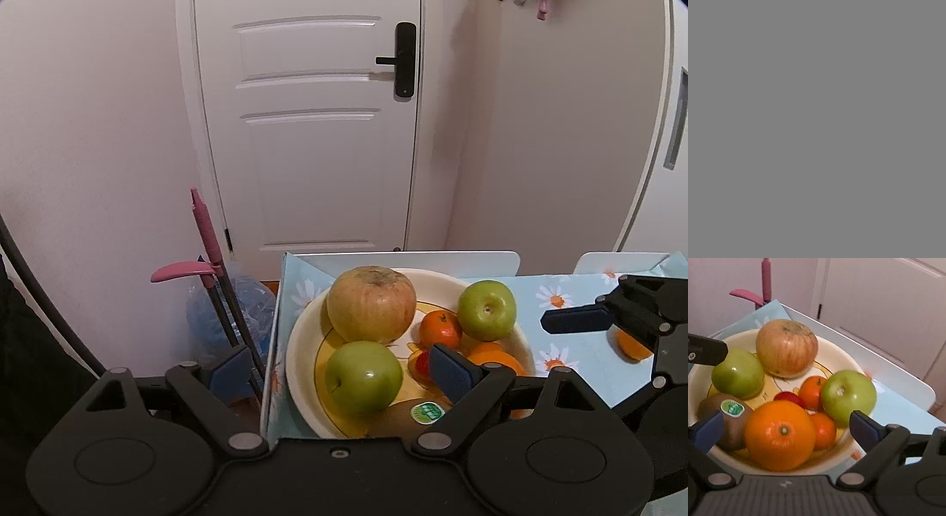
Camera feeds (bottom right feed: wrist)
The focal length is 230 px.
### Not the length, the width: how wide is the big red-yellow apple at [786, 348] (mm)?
71 millimeters

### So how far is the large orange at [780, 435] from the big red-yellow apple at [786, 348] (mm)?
104 millimeters

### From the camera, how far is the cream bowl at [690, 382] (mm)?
226 millimeters

